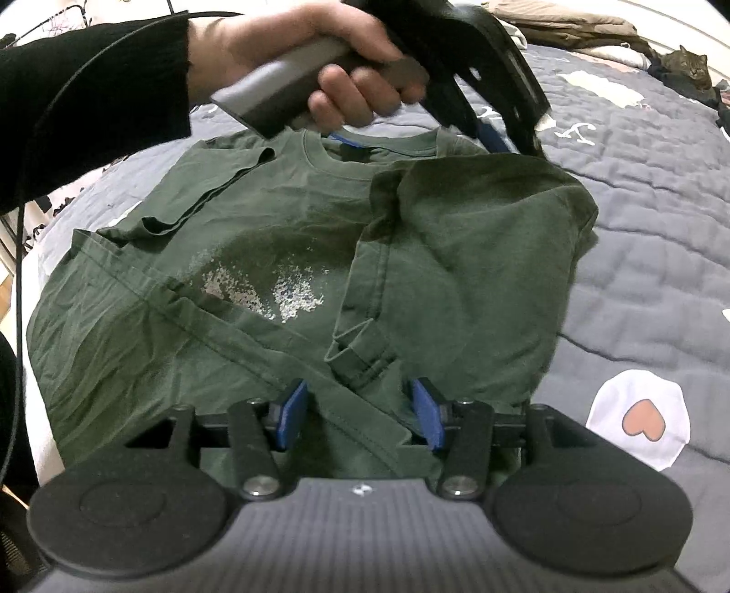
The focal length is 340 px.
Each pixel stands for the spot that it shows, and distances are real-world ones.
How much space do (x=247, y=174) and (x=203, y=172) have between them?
7.2cm

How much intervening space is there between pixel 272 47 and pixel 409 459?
0.218m

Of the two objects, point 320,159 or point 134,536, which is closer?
point 134,536

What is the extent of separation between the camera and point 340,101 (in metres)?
0.155

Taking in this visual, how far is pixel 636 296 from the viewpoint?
0.559 feet

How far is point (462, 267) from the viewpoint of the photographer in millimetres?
178

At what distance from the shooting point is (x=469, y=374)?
155 mm

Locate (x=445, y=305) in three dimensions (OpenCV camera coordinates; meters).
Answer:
(0.044, -0.001, 0.175)

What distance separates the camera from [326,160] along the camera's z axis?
32.6cm

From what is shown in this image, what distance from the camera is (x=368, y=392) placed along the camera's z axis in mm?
150

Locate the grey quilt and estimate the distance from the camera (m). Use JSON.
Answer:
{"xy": [647, 237], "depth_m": 0.198}

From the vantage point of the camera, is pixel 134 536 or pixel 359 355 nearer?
pixel 134 536

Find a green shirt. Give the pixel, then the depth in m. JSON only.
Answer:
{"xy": [256, 255], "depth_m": 0.243}

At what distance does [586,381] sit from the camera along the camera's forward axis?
14.6cm

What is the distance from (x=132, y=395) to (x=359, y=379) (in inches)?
6.05

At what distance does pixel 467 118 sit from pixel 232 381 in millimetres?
230

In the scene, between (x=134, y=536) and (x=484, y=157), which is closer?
(x=134, y=536)

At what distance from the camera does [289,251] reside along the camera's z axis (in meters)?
0.237

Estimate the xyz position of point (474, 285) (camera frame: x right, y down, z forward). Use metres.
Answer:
(0.059, -0.011, 0.172)
